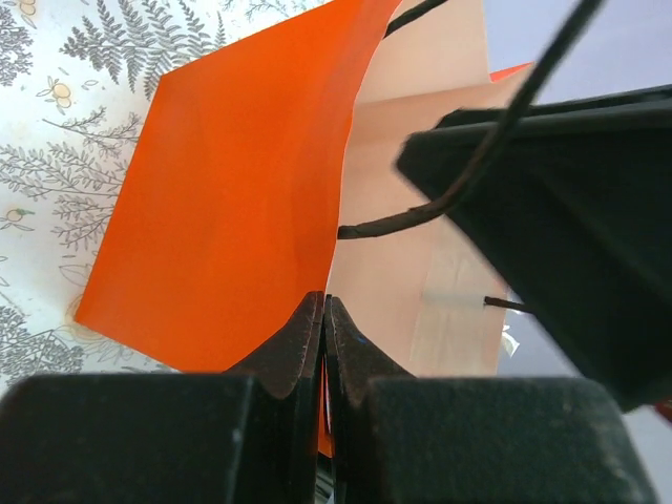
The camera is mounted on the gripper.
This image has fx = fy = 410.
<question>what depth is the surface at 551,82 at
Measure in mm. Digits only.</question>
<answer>590</answer>
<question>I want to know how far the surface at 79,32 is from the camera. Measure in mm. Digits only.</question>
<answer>294</answer>
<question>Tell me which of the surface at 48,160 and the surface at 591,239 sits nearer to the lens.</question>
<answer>surface at 591,239</answer>
